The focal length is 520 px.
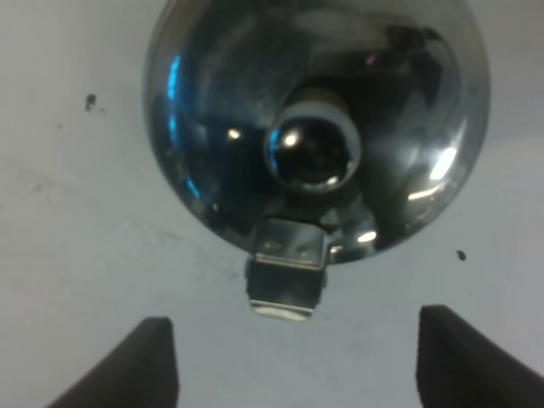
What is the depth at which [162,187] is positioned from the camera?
0.214 m

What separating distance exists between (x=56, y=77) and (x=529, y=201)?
7.49 inches

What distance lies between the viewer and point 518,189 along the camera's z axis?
200 millimetres

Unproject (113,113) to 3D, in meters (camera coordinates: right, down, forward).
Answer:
(-0.064, -0.036, 0.207)

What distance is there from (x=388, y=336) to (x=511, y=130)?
9.8cm

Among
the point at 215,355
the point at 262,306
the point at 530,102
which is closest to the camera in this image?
the point at 262,306

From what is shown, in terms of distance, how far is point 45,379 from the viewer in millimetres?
252

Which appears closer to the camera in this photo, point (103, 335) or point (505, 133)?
point (505, 133)

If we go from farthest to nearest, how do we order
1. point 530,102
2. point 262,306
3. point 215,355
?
1. point 215,355
2. point 530,102
3. point 262,306

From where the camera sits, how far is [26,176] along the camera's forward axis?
219 millimetres

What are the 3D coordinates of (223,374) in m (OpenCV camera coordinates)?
(-0.024, 0.078, 0.240)

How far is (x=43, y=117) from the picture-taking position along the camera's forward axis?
8.31 inches

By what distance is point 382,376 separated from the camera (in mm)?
233

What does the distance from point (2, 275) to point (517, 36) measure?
0.233 meters

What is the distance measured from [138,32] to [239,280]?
0.108m

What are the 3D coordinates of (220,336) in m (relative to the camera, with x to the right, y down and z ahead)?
(-0.024, 0.059, 0.234)

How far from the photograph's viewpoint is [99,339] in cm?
24.1

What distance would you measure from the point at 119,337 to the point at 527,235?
18.0 centimetres

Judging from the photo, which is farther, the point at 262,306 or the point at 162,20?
the point at 162,20

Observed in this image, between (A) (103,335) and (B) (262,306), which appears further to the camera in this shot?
(A) (103,335)

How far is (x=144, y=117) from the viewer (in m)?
0.206

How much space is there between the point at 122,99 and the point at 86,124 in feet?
0.062

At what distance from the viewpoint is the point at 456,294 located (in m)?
0.217
